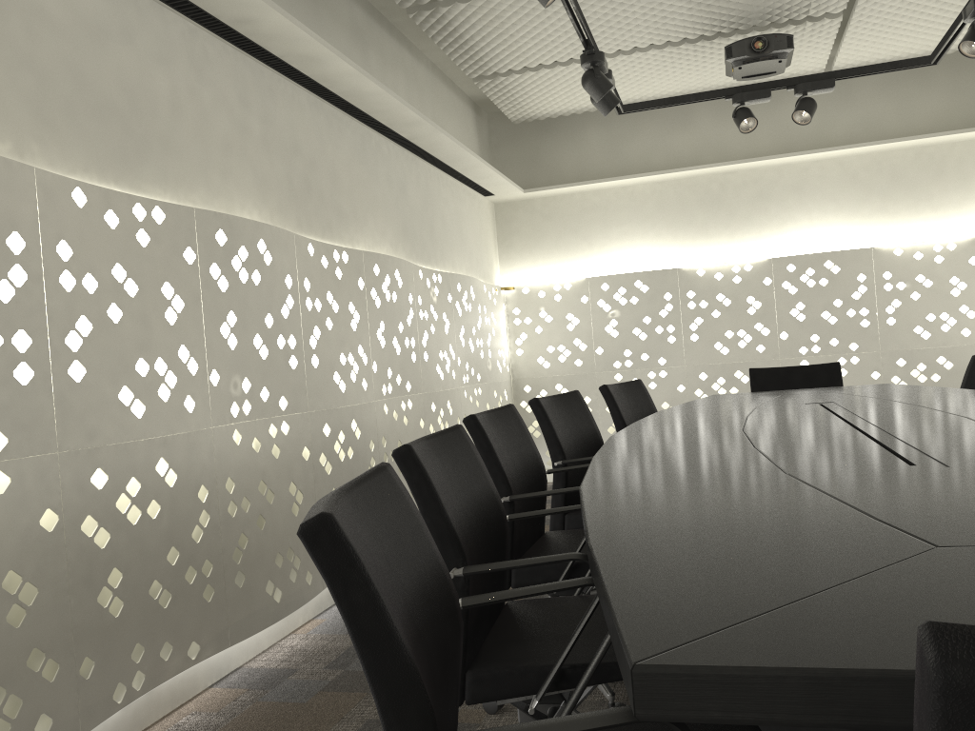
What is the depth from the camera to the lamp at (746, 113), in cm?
402.1
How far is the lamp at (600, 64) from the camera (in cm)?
335.6
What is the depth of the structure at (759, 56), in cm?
431.1
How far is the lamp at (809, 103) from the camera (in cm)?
395.1
